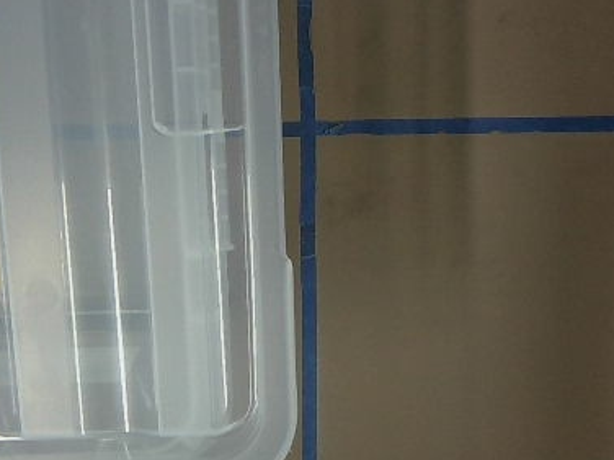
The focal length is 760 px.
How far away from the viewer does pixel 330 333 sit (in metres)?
0.515

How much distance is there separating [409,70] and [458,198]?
8.9 centimetres

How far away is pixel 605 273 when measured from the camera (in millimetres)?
510

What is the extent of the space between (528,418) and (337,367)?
0.137m

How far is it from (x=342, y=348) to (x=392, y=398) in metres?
0.050

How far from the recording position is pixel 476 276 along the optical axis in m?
0.510

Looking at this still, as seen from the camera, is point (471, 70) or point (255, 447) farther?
point (471, 70)

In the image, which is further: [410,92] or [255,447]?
[410,92]

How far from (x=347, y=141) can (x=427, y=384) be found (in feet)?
0.573

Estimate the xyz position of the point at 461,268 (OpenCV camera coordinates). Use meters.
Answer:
(0.103, 0.026, 0.510)

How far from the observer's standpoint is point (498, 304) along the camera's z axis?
51.3 cm

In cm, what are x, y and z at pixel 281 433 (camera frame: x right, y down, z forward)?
(-1.2, 9.3, 34.3)

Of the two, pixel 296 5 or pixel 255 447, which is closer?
pixel 255 447

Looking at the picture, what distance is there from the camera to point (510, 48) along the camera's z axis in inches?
19.38

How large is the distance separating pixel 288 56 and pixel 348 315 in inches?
6.92

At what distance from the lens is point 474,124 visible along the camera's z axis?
49.8 centimetres

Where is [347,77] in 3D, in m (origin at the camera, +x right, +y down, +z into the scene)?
(0.026, -0.098, 0.494)

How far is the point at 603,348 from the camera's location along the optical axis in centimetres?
51.6

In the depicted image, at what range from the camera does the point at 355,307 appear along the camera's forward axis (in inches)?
20.19

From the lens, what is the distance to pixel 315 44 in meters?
0.492
